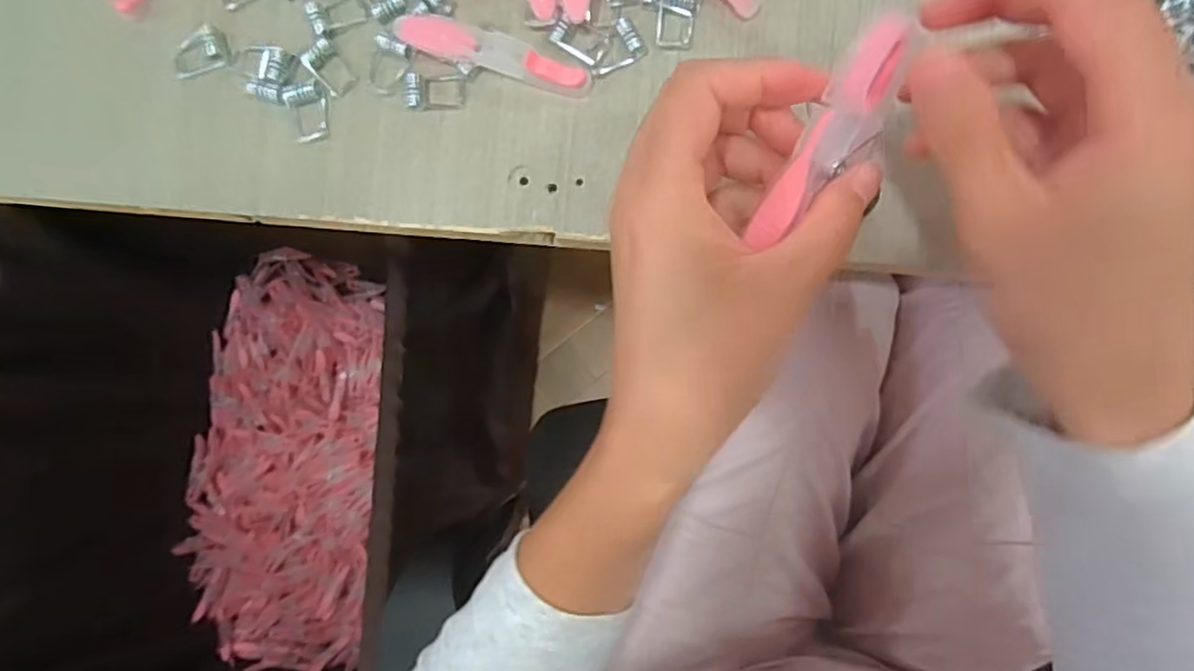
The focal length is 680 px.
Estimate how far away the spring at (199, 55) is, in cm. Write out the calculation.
Endpoints: (172, 61), (228, 41)
True size ≈ 2.4 cm
Apparent size = √((228 - 172)² + (61 - 41)²) = 59 px
Depth = focal length × true size / apparent size = 680 × 2.4 / 59 = 27.7 cm
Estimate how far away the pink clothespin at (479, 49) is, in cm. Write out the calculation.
Endpoints: (392, 23), (590, 81)
True size ≈ 8.0 cm
Apparent size = √((590 - 392)² + (81 - 23)²) = 206 px
Depth = focal length × true size / apparent size = 680 × 8.0 / 206 = 26.4 cm
